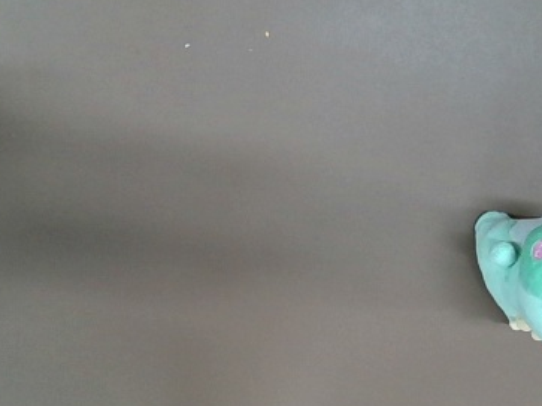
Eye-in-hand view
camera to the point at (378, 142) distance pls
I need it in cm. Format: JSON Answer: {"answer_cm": 59.7}
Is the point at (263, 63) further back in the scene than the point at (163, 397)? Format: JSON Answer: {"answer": false}
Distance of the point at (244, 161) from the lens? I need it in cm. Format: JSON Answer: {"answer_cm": 61.5}
